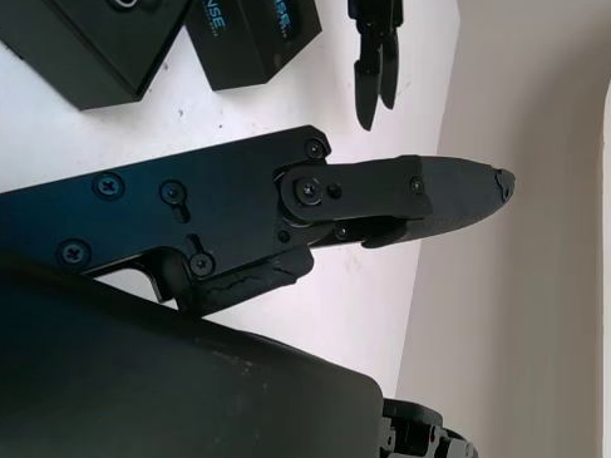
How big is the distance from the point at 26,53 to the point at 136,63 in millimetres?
41

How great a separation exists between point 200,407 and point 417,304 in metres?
0.648

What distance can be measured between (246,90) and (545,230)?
470mm

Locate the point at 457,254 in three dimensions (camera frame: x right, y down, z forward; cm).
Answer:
(21.6, 3.6, 68.9)

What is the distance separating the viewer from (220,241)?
0.271ft

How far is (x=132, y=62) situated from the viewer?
0.209 metres

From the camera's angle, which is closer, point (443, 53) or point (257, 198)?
point (257, 198)

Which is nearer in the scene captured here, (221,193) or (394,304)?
(221,193)

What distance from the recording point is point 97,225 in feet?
0.242

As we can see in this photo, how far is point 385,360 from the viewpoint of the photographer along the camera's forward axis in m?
0.611

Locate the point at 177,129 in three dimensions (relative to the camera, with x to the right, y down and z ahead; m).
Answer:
(-0.073, -0.057, 0.293)

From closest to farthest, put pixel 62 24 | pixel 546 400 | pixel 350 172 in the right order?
1. pixel 350 172
2. pixel 62 24
3. pixel 546 400

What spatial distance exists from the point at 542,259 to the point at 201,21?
0.521 meters

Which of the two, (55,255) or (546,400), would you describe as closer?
(55,255)

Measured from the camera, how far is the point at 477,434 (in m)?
0.569

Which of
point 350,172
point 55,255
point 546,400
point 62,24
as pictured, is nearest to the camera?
point 55,255

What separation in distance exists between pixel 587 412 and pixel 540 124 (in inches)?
16.20

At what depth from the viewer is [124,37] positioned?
20.6cm

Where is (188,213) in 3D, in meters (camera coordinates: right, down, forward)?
(-0.019, -0.002, 0.081)

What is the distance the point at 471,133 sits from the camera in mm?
771

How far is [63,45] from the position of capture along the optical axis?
19.7cm

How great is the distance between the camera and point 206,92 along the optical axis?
0.315 m

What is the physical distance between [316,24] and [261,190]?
0.980 ft
